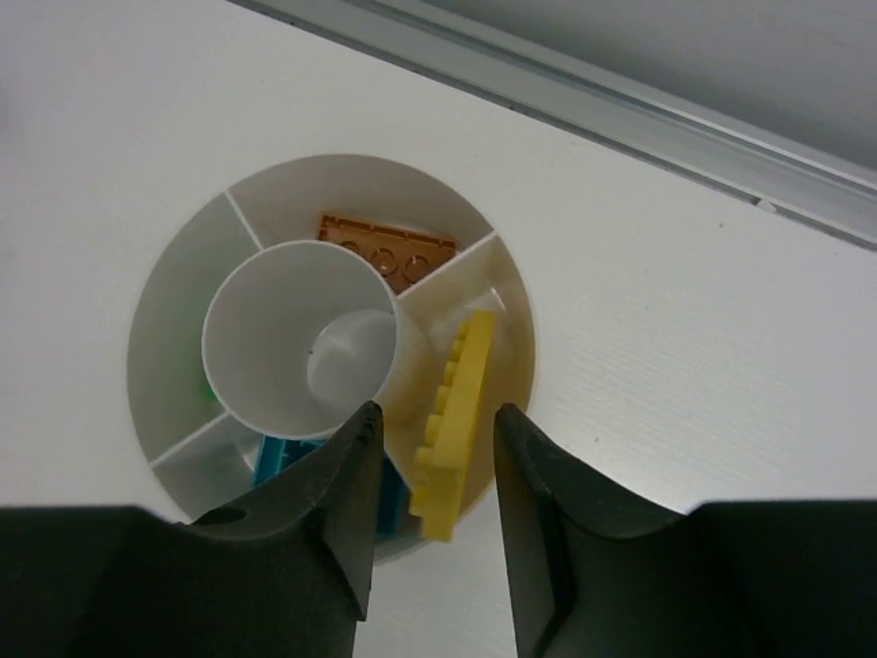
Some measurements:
Measured sideways from the fingers, the position of the orange lego @ x=403, y=254 is 15 mm to the left.
Relative to the jaws, the side-to-side position of the white divided dish @ x=199, y=448 is 92 mm to the left.
From the fingertips, the distance to the yellow lego @ x=443, y=459 comes to 12 mm.
